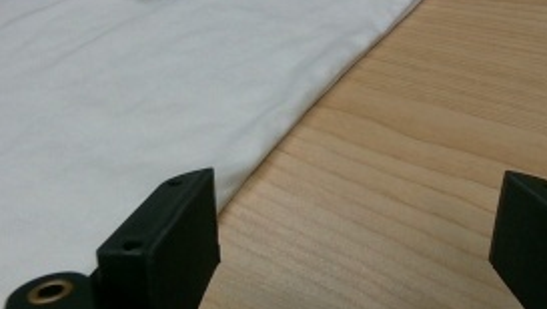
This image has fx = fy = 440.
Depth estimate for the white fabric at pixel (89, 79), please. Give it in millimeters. 207
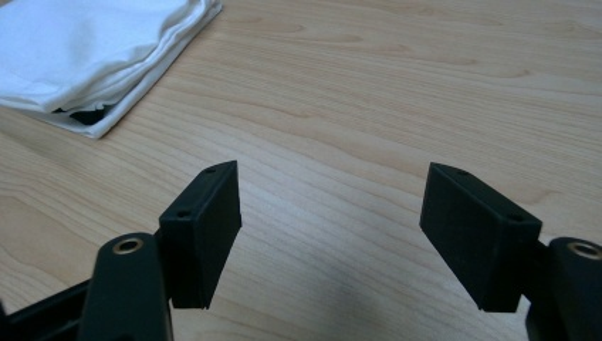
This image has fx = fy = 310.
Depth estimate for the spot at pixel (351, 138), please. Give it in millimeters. 180
